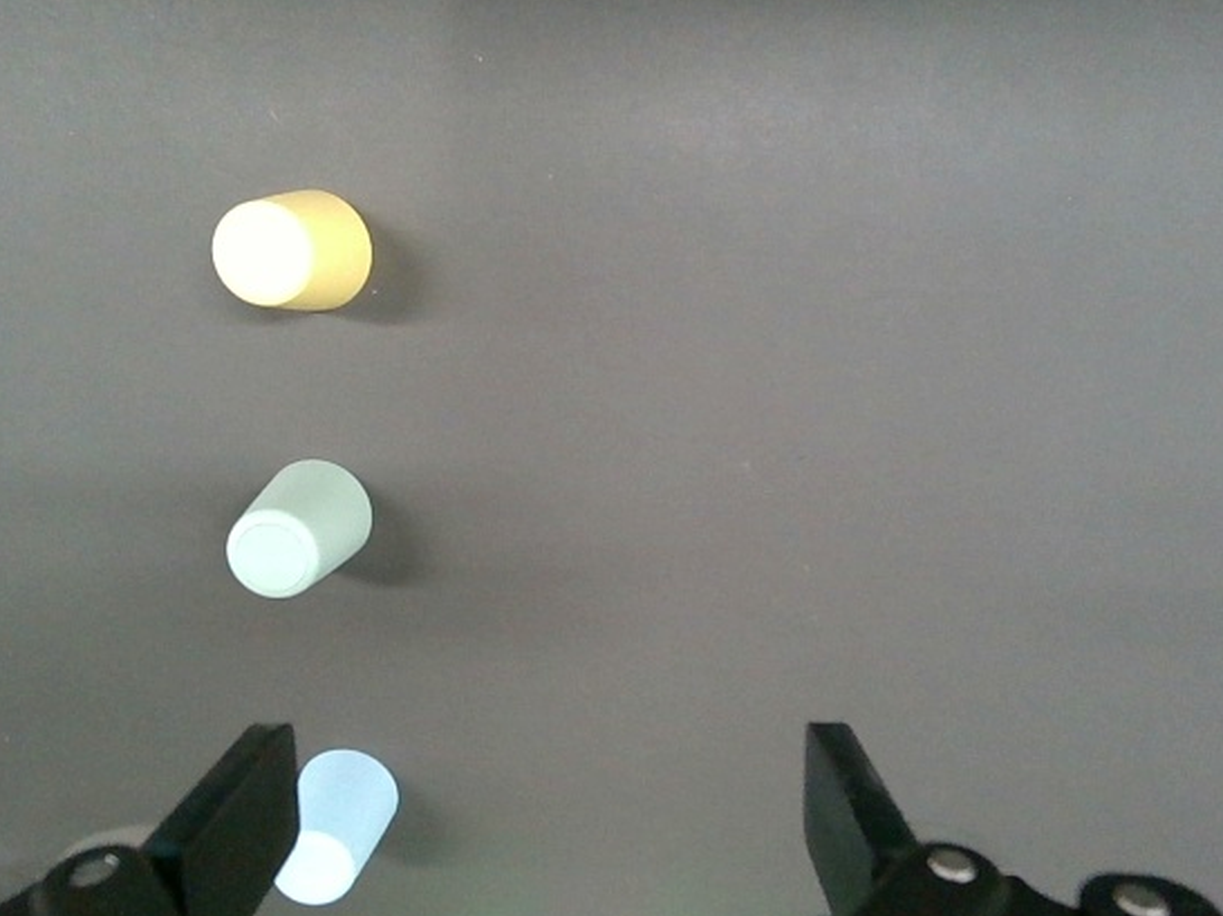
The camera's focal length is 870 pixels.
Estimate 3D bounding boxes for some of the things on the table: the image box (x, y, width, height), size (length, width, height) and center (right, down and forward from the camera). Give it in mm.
yellow cylinder: [213, 190, 159, 121], [67, 66, 84], [-181, -124, 505] mm

